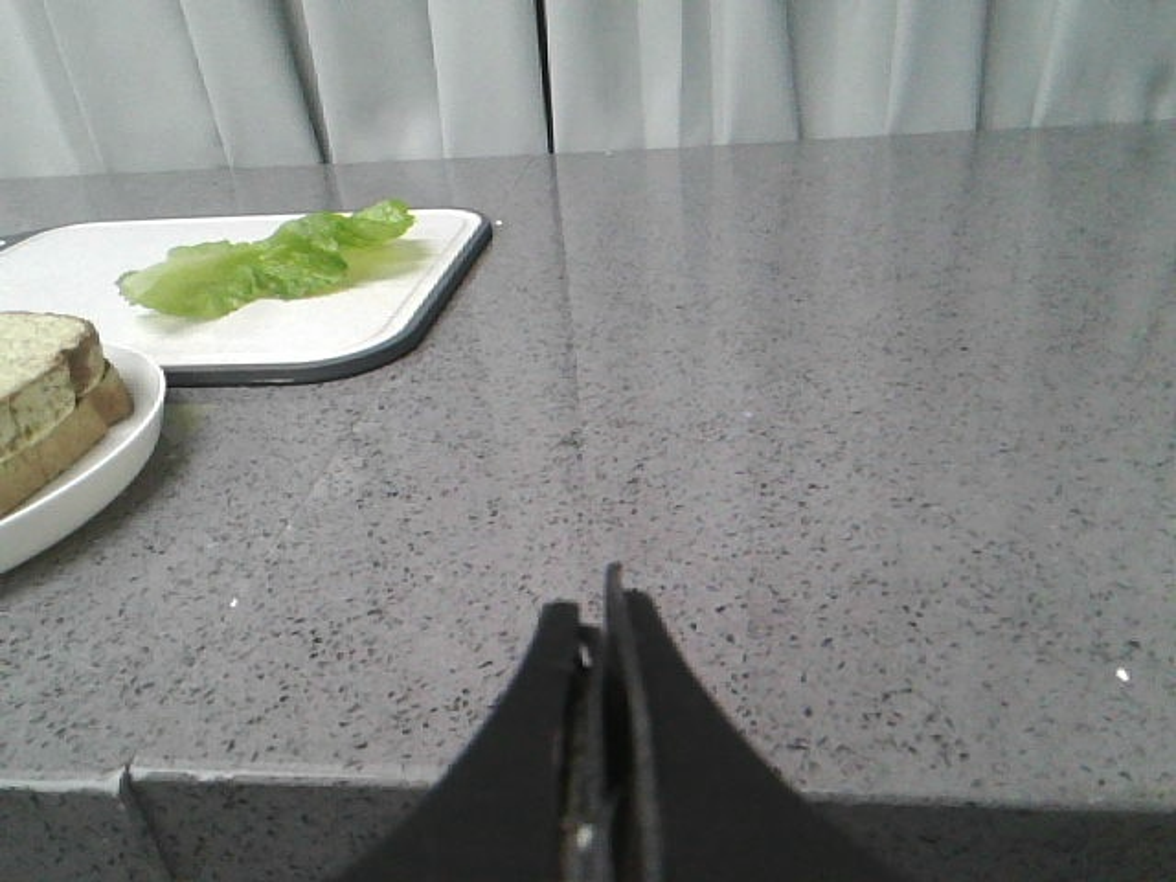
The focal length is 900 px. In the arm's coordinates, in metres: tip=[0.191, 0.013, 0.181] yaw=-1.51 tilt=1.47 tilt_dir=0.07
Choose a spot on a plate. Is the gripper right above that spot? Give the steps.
Plate: pixel (100, 476)
Going straight down, the gripper lands: below the picture
Offset right in the picture: about -0.161 m
Offset up in the picture: about 0.157 m
Picture right, in the arm's axes = (cos(yaw), sin(yaw)) = (cos(-1.51), sin(-1.51)) = (0.061, -0.998)
Picture up, in the arm's axes = (-sin(yaw), cos(yaw)) = (0.998, 0.061)
Move = offset right * picture right + offset up * picture up = -0.161 * (0.061, -0.998) + 0.157 * (0.998, 0.061) = (0.147, 0.170) m
Goal = tip + move = (0.191, 0.013) + (0.147, 0.170) = (0.338, 0.183) m
Length of the move = sqrt(0.147^2 + 0.170^2) = 0.225 m
Lined up (within 0.02 m)? 0.225 >= 0.02, so no
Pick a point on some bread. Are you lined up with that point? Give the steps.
Bread: pixel (63, 394)
Going straight down, the gripper lands: below the picture
Offset right in the picture: about -0.188 m
Offset up in the picture: about 0.196 m
Picture right, in the arm's axes = (cos(yaw), sin(yaw)) = (cos(-1.51), sin(-1.51)) = (0.061, -0.998)
Picture up, in the arm's axes = (-sin(yaw), cos(yaw)) = (0.998, 0.061)
Move = offset right * picture right + offset up * picture up = -0.188 * (0.061, -0.998) + 0.196 * (0.998, 0.061) = (0.184, 0.200) m
Goal = tip + move = (0.191, 0.013) + (0.184, 0.200) = (0.375, 0.213) m
Length of the move = sqrt(0.184^2 + 0.200^2) = 0.272 m
Lined up (within 0.02 m)? 0.272 >= 0.02, so no
